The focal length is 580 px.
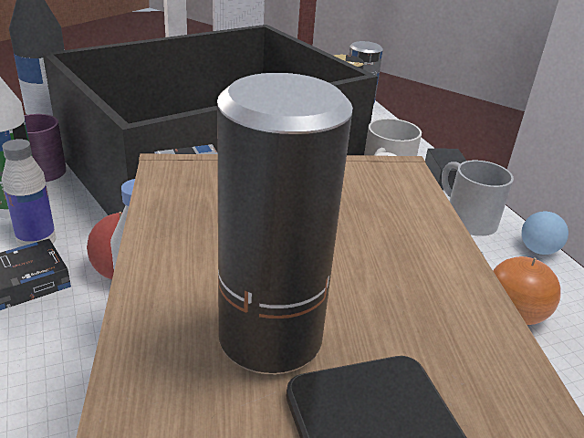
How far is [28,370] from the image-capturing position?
58.4 cm

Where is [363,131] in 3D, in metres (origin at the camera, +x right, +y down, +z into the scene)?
(0.113, -0.137, 0.916)

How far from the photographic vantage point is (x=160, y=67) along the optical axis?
3.190 ft

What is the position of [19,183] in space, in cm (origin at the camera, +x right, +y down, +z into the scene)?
(-32.3, -4.2, 69.0)

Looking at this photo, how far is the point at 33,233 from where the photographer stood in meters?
0.730

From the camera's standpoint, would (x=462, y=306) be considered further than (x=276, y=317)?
Yes

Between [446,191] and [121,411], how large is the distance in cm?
72.2

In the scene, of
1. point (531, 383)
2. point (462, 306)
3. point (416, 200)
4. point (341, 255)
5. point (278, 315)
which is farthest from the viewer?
point (416, 200)

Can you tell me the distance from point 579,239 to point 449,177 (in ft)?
5.392

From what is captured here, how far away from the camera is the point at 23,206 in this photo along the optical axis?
70.7cm

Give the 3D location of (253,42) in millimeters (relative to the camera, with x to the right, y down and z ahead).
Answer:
(-70, -321, 1058)

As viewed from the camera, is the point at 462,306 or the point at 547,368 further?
the point at 462,306

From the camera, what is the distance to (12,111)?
2.408 feet

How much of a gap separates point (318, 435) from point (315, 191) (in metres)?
0.104

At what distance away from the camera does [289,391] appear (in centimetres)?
26.4

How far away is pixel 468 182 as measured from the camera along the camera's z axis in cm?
80.7

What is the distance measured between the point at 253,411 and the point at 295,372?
0.101ft

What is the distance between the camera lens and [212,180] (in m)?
0.433

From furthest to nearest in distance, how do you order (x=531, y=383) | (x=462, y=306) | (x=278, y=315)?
(x=462, y=306) > (x=531, y=383) > (x=278, y=315)

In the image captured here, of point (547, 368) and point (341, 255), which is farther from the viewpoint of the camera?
point (341, 255)

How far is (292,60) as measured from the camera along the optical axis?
1.017 metres

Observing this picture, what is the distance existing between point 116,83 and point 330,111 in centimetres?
80.5

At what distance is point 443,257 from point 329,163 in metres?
0.175
